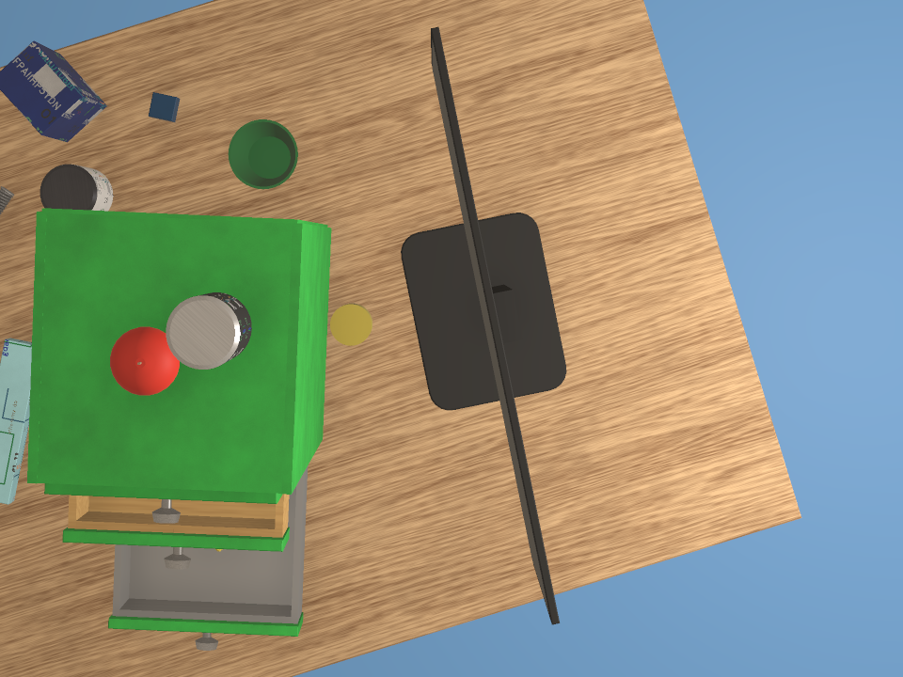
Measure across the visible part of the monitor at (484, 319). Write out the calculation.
Actual size ≈ 58.6 cm
Edges: (430, 49), (537, 577)
Size in pixels = √((537 − 430)² + (577 − 49)²) = 539 px
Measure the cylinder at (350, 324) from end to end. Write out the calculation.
Actual size ≈ 5.0 cm
Edges: (336, 339), (365, 309)
Size in pixels = √((365 − 336)² + (339 − 309)²) = 42 px
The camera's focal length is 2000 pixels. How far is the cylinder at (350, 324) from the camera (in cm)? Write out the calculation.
Distance = focal length × actual size ÷ size in pixels = 2000 × 5.0 ÷ 42 = 238.1 cm
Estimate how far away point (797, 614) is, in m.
3.269
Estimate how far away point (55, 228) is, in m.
1.885
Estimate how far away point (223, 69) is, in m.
2.411
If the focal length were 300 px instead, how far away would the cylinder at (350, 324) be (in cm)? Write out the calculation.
Distance = focal length × actual size ÷ size in pixels = 300 × 5.0 ÷ 42 = 35.7 cm
